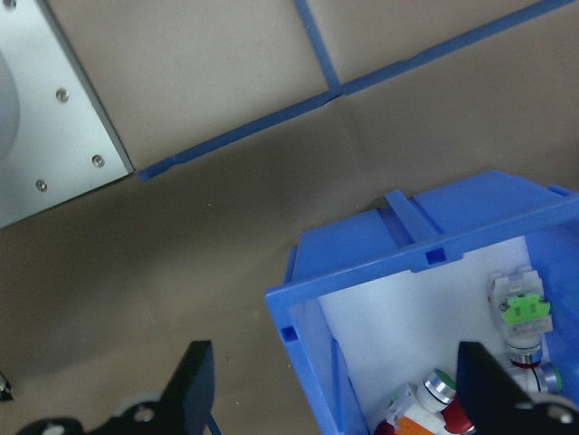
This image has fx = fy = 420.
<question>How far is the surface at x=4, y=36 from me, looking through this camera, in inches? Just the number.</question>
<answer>13.1</answer>
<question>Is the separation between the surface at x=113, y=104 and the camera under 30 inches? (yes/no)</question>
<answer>Yes</answer>
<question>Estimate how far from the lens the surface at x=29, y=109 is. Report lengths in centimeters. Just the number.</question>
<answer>34.9</answer>
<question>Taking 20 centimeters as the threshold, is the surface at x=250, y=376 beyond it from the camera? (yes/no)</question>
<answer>Yes</answer>
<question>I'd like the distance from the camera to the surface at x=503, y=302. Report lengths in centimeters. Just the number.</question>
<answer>34.7</answer>
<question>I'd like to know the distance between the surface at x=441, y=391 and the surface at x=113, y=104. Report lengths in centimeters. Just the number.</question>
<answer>38.7</answer>
